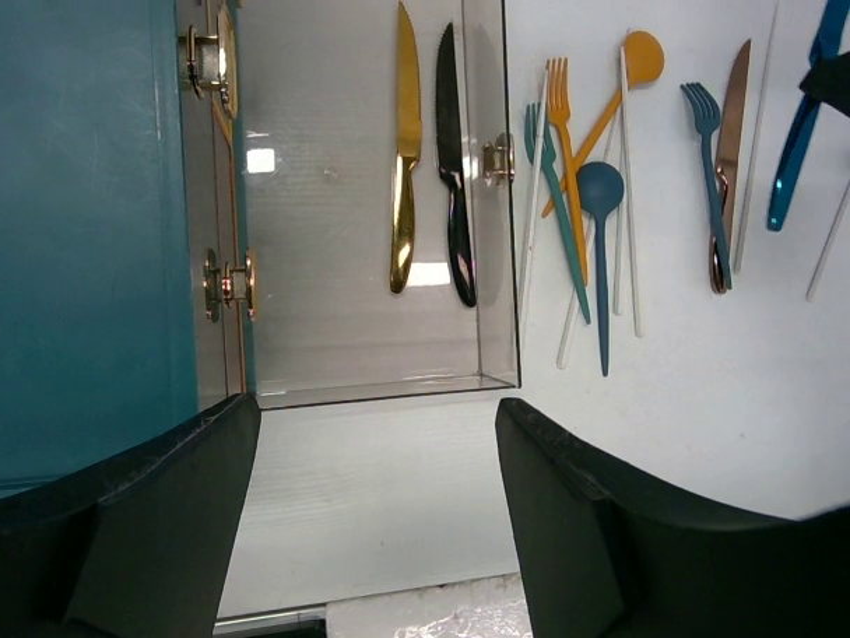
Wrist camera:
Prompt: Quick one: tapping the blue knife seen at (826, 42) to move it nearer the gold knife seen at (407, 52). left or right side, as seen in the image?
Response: right

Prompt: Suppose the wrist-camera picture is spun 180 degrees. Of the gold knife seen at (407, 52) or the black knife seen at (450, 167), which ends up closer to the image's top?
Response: the black knife

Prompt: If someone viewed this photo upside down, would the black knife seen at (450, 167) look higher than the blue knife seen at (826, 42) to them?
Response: yes

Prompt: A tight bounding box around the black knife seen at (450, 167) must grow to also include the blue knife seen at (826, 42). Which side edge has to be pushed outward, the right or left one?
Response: right

